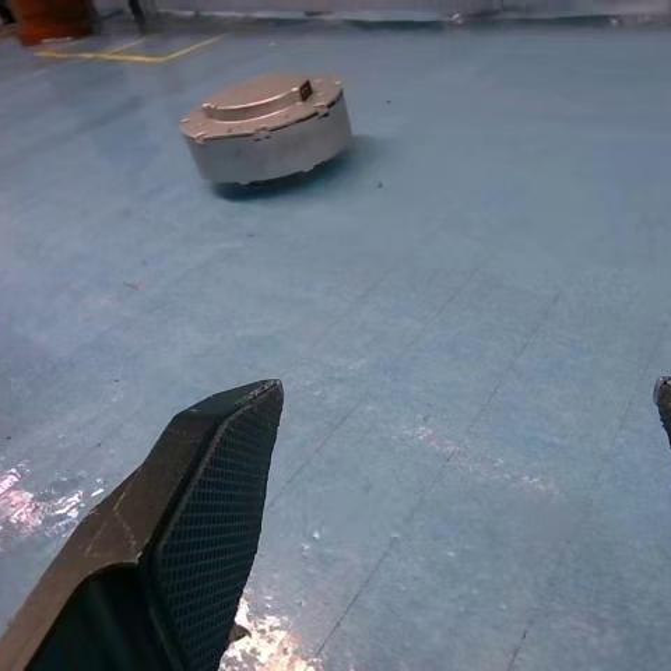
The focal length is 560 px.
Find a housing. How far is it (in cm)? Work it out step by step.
Location: (264, 127)
Endpoints: (188, 146), (348, 109)
Size in the image = √((348 - 188)² + (146 - 109)²) = 164 px
Actual size ≈ 9.9 cm
Distance = focal length × actual size / size in the image = 560 × 9.9 / 164 = 33.8 cm
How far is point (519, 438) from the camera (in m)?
0.176
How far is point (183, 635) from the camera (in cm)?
6.3
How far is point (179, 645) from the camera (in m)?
0.062
